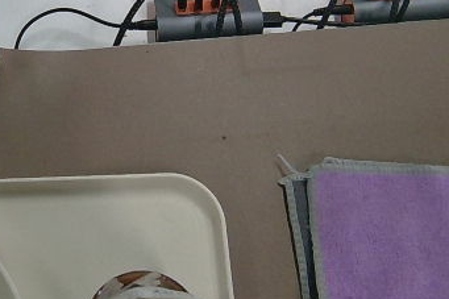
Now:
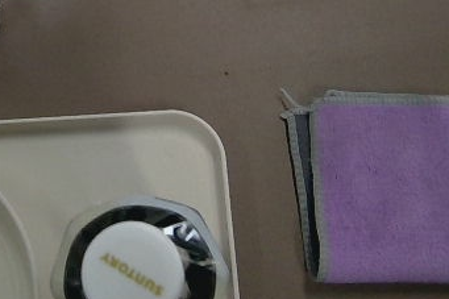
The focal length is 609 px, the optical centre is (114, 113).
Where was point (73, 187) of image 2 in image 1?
[68, 251]
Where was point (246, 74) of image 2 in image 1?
[244, 139]
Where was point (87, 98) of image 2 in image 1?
[84, 159]
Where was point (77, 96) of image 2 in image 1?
[73, 157]
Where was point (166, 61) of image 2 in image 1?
[164, 124]
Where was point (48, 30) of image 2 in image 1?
[45, 90]
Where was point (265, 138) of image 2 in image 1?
[263, 204]
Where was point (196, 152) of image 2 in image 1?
[195, 216]
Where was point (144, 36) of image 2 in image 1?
[142, 98]
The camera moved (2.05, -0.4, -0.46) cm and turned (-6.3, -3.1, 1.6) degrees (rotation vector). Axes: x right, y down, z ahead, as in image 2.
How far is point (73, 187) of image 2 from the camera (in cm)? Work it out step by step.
Match in image 1: (68, 251)
Lens distortion: small
Without the rotation = (68, 251) rotated by (6.3, 3.1, -1.6) degrees = (104, 183)
Parallax in x = 104 - 73 = 31 px
Pixels from centre = 104 - 114 = -10 px
Depth = (focal length * move right - pixels from centre * move ahead) / parallax = (609 * 2.05 - (-10) * (-0.46)) / 31 = (1248.45 - 4.6) / 31 = 1243.85 / 31 = 40.1 cm
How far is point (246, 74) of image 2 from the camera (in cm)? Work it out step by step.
Match in image 1: (244, 139)
Lens distortion: small
Without the rotation = (244, 139) rotated by (6.3, 3.1, -1.6) degrees = (279, 68)
Parallax in x = 279 - 246 = 33 px
Pixels from centre = 279 - 114 = 165 px
Depth = (focal length * move right - pixels from centre * move ahead) / parallax = (609 * 2.05 - 165 * (-0.46)) / 33 = (1248.45 - (-75.9)) / 33 = 1324.35 / 33 = 40.1 cm
